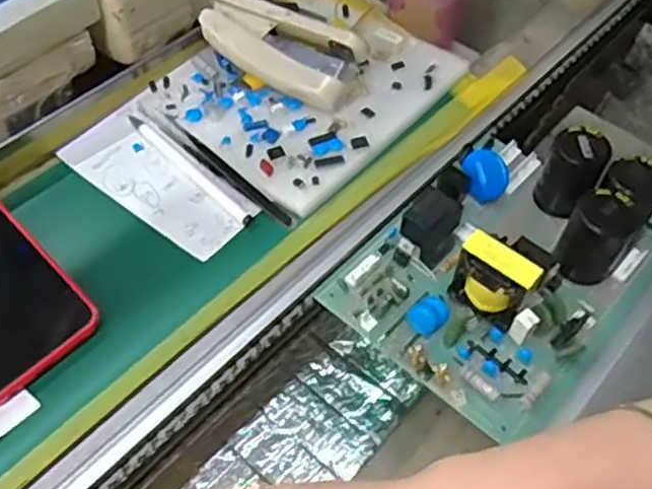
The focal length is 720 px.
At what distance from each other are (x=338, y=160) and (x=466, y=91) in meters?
0.127

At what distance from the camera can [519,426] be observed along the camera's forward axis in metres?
0.383

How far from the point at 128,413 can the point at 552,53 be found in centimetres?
40.6

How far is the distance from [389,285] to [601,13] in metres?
0.333

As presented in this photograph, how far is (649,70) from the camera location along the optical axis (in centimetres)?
71.6

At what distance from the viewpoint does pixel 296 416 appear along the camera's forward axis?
1.591ft

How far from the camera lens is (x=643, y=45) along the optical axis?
705 mm

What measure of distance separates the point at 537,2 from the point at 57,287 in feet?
1.863

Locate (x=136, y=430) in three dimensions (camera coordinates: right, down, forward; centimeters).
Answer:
(-9.8, 9.6, 36.9)

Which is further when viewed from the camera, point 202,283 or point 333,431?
point 333,431

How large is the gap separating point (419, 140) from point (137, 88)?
202 millimetres

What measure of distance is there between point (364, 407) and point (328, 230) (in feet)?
0.431

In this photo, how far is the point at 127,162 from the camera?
0.472m

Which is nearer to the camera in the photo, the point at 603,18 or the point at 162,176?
the point at 162,176

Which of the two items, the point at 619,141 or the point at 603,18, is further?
the point at 619,141

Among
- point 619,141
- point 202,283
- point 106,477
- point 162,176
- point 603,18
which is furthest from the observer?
point 619,141

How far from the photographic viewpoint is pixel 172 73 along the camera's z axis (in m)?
0.507

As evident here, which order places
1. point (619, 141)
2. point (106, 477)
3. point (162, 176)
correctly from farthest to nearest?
point (619, 141), point (162, 176), point (106, 477)

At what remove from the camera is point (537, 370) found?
0.400 m

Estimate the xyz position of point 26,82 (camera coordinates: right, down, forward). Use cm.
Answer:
(-22.3, -12.0, 52.4)

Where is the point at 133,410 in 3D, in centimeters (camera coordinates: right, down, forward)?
(-10.0, 8.6, 37.1)

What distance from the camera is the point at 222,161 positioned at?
46.2cm

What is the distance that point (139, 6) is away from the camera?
0.563 meters
